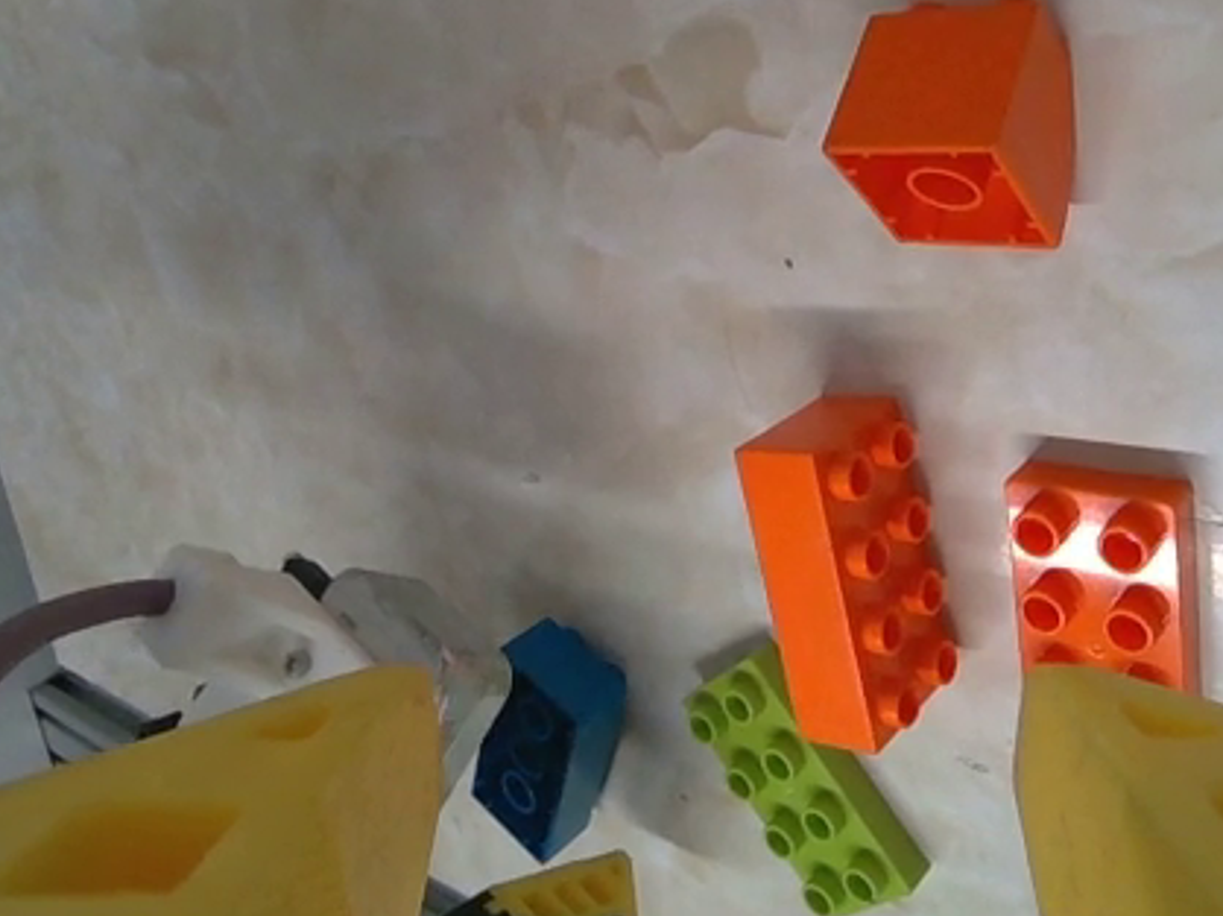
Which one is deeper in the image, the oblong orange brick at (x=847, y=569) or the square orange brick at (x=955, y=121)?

oblong orange brick

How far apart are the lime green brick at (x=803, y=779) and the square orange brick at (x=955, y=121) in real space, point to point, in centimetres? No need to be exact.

17

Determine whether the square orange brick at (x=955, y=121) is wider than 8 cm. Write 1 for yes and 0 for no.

0

